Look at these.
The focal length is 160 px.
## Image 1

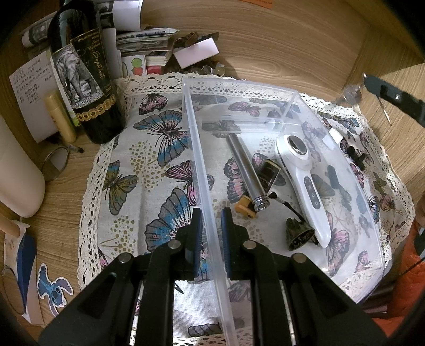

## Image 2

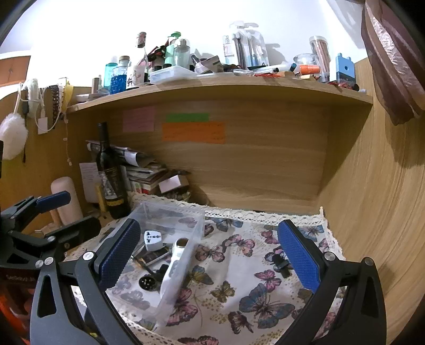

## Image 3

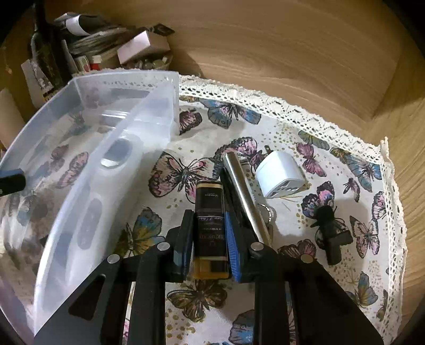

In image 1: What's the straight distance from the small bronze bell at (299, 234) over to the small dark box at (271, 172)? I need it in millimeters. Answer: 78 mm
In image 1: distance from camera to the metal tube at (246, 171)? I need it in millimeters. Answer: 174 mm
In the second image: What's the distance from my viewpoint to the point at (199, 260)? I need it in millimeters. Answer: 313 mm
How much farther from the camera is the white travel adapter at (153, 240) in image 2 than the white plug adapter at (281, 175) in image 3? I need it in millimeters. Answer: 180 mm
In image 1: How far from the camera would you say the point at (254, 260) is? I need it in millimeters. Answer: 66 mm
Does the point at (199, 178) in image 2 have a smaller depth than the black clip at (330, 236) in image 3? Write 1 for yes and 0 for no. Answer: 0
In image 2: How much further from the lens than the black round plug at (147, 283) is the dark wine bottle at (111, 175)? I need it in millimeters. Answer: 174 mm
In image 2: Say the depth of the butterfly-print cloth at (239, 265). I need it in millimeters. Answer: 297 mm
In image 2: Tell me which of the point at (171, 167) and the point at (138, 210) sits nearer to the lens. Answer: the point at (138, 210)
